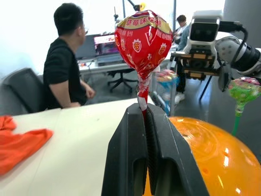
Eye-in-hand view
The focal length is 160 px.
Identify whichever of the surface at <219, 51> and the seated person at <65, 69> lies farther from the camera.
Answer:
seated person at <65, 69>
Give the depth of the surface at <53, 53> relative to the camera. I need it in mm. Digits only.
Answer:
903
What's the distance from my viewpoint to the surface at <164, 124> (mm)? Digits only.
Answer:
73
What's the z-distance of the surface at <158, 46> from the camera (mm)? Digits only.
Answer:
84
